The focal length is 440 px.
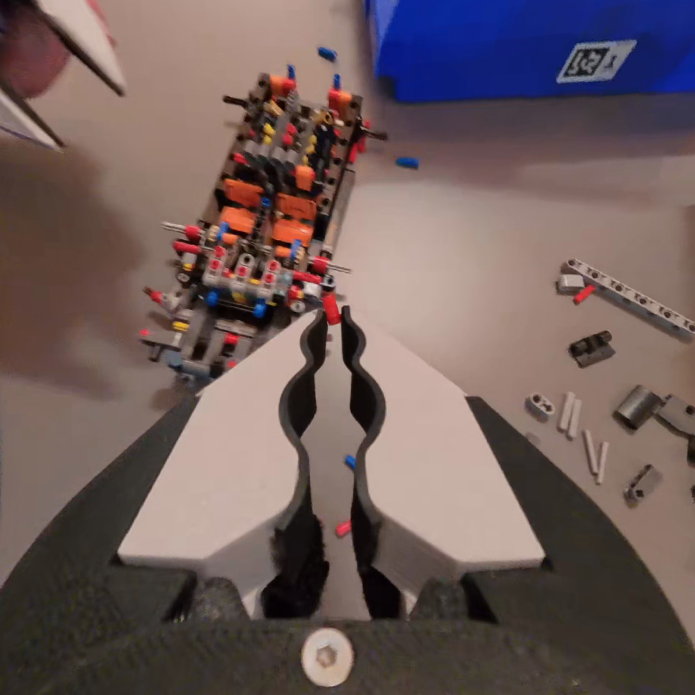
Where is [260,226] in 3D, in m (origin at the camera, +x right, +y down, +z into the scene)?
(-0.053, -0.072, 0.261)

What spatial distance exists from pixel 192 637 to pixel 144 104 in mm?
376

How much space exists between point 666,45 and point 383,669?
40.5cm

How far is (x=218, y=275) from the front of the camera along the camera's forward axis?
0.246m

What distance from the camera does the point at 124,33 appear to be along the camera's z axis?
13.67 inches

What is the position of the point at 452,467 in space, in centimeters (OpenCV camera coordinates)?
(1.8, 2.2, 7.9)

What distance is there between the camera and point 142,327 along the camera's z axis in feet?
0.886

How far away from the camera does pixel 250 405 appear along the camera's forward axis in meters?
0.091

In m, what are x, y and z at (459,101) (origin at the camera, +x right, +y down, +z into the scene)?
(0.083, -0.186, 0.338)

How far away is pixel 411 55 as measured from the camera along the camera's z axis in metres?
0.291

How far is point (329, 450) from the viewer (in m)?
0.251

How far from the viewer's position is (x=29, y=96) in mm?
226

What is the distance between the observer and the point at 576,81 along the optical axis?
1.073ft

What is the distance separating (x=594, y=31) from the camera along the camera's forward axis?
0.941 ft
